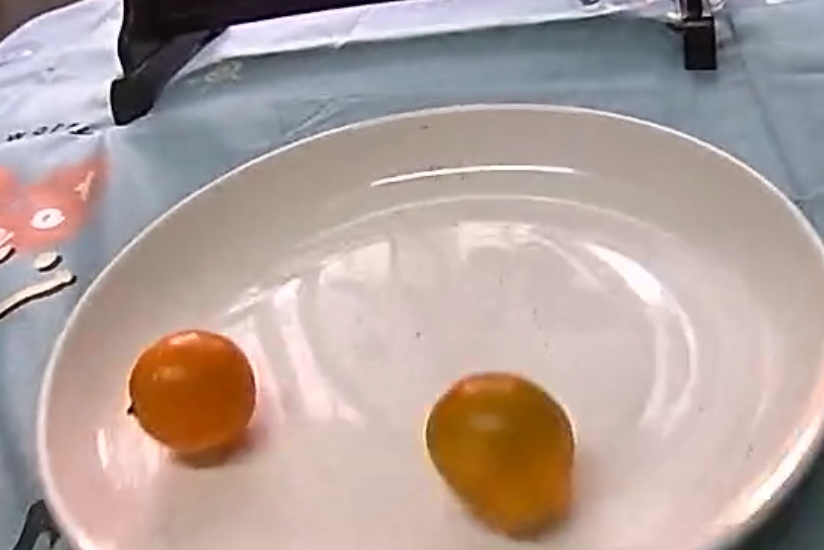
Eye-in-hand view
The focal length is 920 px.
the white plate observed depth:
32.7cm
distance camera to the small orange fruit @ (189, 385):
27.1cm
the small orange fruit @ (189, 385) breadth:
4.2cm
